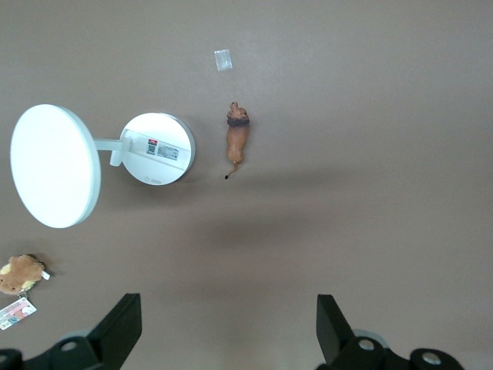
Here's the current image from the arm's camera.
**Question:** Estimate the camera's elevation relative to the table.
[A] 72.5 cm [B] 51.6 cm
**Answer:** B

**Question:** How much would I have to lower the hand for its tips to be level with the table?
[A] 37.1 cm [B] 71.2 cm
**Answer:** A

